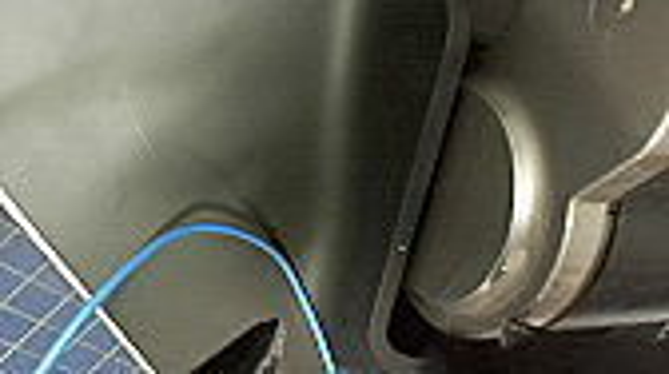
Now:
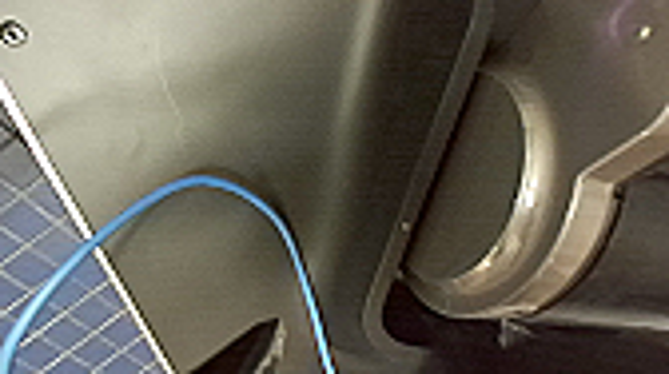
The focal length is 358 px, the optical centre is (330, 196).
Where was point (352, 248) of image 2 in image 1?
[351, 269]
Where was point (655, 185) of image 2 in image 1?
[649, 194]
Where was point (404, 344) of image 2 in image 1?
[408, 357]
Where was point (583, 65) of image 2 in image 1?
[567, 80]
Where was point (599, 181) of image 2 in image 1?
[592, 202]
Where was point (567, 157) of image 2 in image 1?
[558, 177]
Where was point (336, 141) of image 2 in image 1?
[323, 164]
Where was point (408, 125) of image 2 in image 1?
[394, 144]
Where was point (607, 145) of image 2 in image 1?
[598, 167]
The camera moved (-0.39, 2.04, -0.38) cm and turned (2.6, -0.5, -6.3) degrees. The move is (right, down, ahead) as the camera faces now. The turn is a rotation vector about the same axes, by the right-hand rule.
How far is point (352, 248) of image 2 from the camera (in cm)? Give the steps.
Same point in image 1: (351, 269)
Lens distortion: small
Without the rotation = (351, 269) rotated by (-2.6, 0.5, 6.3) degrees = (345, 288)
Shift in y = 288 - 248 = 40 px
Pixels from centre = 288 - 196 = 92 px
Depth = (focal length * move down - pixels from centre * move ahead) / shift = (358 * 2.04 - 92 * (-0.38)) / 40 = (730.32 - (-34.96)) / 40 = 765.28 / 40 = 19.1 cm
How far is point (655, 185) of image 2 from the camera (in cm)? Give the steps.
Same point in image 1: (649, 194)
Lens distortion: small
Without the rotation = (649, 194) rotated by (-2.6, 0.5, 6.3) degrees = (653, 246)
Shift in y = 246 - 185 = 61 px
Pixels from centre = 246 - 196 = 50 px
Depth = (focal length * move down - pixels from centre * move ahead) / shift = (358 * 2.04 - 50 * (-0.38)) / 61 = (730.32 - (-19)) / 61 = 749.32 / 61 = 12.3 cm
